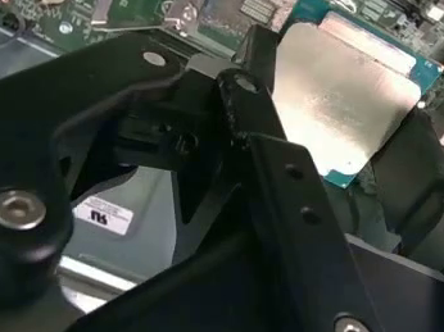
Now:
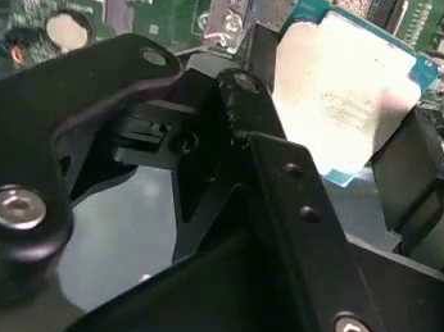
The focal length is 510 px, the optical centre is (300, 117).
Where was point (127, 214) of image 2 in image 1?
hidden
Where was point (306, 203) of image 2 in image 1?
on the gripper
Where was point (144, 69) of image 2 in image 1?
on the gripper
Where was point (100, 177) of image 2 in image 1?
on the gripper
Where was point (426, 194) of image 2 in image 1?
on the gripper
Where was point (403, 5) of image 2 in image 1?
hidden
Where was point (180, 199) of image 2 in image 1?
on the gripper
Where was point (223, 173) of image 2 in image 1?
on the gripper
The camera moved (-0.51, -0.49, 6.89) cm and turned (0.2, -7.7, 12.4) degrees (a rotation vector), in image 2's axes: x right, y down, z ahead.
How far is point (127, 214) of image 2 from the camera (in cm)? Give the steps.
Match in image 1: hidden, so can't triangulate
Estimated depth: about 26.7 cm
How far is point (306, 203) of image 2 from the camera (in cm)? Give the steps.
Match in image 1: it moves with the camera, so can't triangulate
Estimated depth: about 8.0 cm
